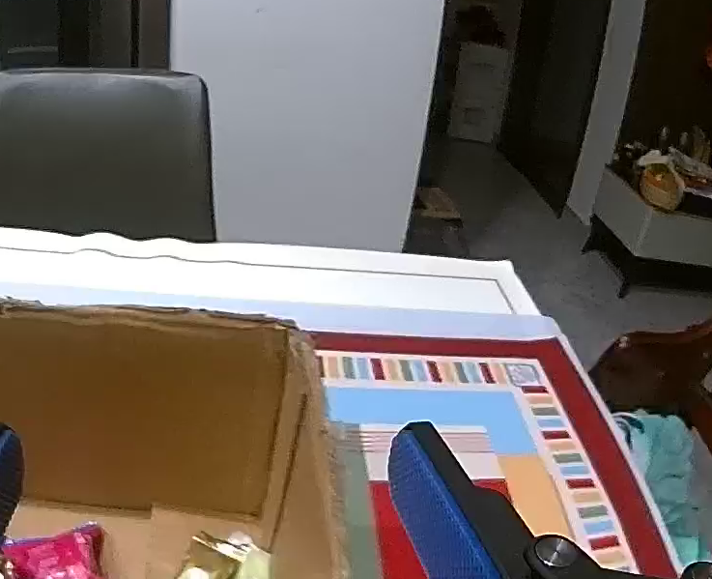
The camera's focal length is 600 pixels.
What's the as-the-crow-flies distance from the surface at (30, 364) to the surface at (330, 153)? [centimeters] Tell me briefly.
The real-world distance between the surface at (30, 364) and the surface at (330, 153) is approximately 116.0 centimeters.
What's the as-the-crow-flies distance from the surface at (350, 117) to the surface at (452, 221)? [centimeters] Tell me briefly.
The real-world distance between the surface at (350, 117) and the surface at (452, 221) is approximately 74.6 centimeters.
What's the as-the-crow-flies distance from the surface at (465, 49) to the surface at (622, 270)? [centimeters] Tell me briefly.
The real-world distance between the surface at (465, 49) and the surface at (622, 270) is approximately 161.8 centimeters.
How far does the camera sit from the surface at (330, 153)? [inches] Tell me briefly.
The surface at (330, 153) lies at roughly 53.3 inches from the camera.
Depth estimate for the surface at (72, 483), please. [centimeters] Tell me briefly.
The camera sees the surface at (72, 483) at a depth of 29.7 centimeters.
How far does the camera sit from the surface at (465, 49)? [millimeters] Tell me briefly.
From the viewpoint of this photo, the surface at (465, 49) is 3177 millimeters away.
